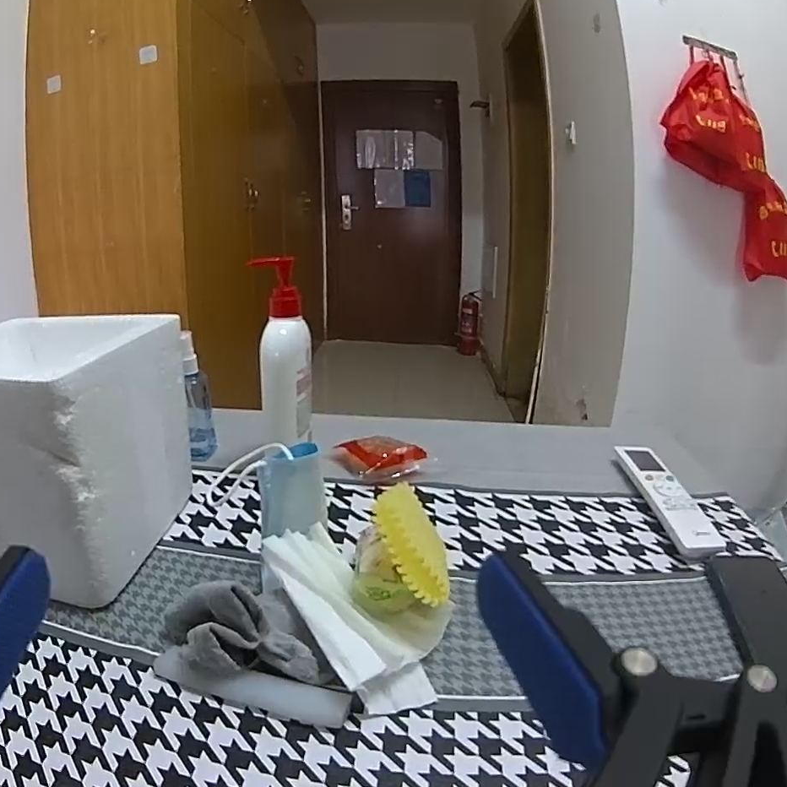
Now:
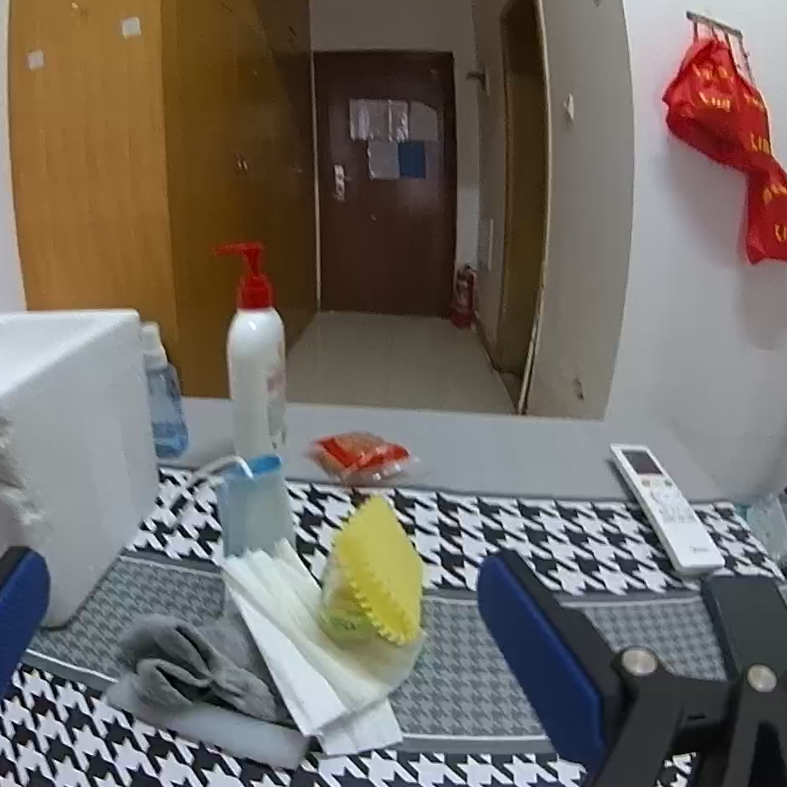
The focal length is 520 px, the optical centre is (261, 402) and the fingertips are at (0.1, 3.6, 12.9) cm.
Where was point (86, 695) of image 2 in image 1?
[131, 668]
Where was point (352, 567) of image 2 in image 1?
[390, 535]
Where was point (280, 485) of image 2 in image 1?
[318, 469]
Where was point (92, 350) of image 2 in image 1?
[141, 346]
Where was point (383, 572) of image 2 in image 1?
[417, 540]
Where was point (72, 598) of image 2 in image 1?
[115, 581]
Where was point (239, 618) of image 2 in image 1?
[281, 592]
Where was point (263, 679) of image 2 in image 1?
[307, 643]
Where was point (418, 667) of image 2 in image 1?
[447, 637]
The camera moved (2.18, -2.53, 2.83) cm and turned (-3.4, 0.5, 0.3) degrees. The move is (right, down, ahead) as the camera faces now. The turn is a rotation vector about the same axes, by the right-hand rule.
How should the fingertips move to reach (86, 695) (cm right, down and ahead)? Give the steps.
Match in image 1: (131, 668)
Lens distortion: too large to triangulate
Estimated depth ≈ 24.3 cm
Right of the camera ≈ -9.7 cm
Down from the camera ≈ 16.2 cm
Offset = (right, down, depth) - fingertips = (-9.7, 16.2, 24.3) - (0.1, 3.6, 12.9) = (-9.8, 12.6, 11.4) cm
If I closed now, would that point be between the fingertips? no
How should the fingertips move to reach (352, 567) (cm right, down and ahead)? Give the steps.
Match in image 1: (390, 535)
Lens distortion: small
Corrected for the turn = (390, 535) rotated by (3.4, -0.5, -0.3) degrees = (384, 502)
Shift in y = 502 - 567 = -65 px
Pixels from centre = 502 - 402 = 100 px
Depth = (focal length × move down - pixels from centre × move ahead) / shift = (520 × (-2.53) - 100 × 2.83) / (-65) = (-1315.6 - 283) / (-65) = -1598.6 / (-65) = 24.6 cm
Right of the camera ≈ 4.5 cm
Down from the camera ≈ 8.2 cm
Offset = (right, down, depth) - fingertips = (4.5, 8.2, 24.6) - (0.1, 3.6, 12.9) = (4.4, 4.6, 11.7) cm
If I closed now, would that point be between the fingertips? no
